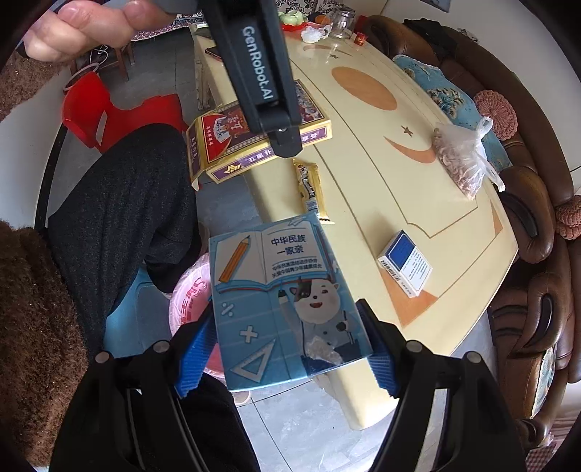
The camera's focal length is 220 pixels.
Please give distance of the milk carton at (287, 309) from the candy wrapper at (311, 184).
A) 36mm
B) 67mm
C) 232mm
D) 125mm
C

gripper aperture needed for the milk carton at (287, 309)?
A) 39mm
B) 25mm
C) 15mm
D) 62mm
D

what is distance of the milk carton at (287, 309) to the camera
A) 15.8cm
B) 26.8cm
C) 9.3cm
C

